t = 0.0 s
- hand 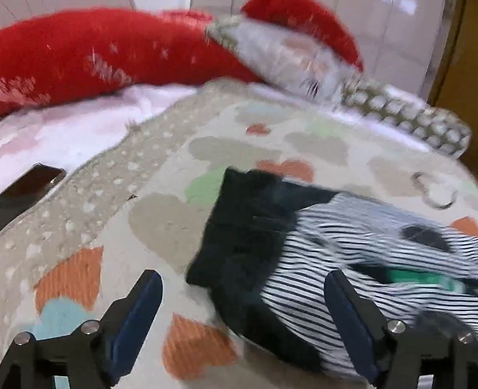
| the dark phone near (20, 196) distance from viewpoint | 27.6 centimeters. |
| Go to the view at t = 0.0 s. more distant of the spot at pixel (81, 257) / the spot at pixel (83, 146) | The spot at pixel (83, 146). |
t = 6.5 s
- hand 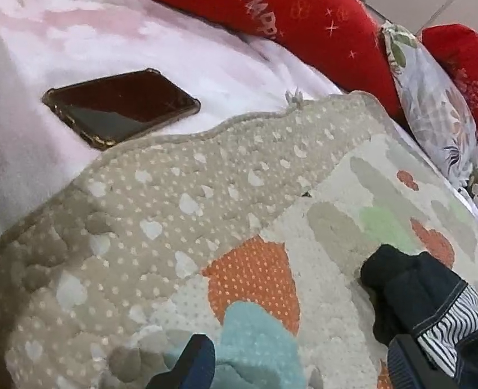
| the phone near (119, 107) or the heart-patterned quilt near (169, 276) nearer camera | The heart-patterned quilt. |
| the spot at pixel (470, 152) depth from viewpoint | 78.8 centimeters. |
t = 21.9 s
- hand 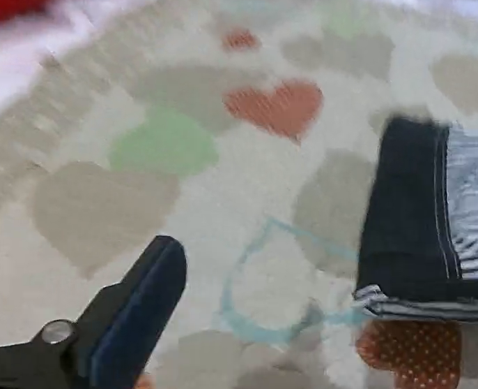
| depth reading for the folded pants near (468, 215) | 22.4 centimeters. |
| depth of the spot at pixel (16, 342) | 23.4 centimeters. |
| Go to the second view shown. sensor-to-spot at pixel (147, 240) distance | 18.5 centimeters. |
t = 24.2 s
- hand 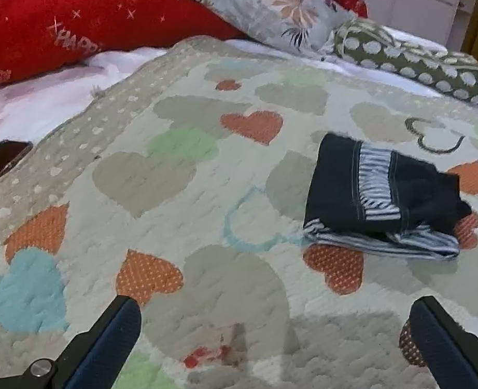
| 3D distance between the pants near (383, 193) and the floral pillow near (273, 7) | 59.8 centimeters. |
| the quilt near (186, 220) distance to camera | 31.9 centimeters. |
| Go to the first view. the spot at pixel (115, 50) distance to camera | 50.9 centimeters. |
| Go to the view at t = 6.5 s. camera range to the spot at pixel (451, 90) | 70.2 centimeters. |
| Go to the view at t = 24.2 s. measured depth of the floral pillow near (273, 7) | 67.9 centimeters. |
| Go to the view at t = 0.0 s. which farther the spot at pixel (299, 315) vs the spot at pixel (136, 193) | The spot at pixel (136, 193). |
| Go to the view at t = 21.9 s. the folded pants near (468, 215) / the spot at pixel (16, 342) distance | 28.7 centimeters. |
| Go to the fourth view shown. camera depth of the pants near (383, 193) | 29.7 centimeters. |
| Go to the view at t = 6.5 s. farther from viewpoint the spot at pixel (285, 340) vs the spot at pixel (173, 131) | The spot at pixel (173, 131). |
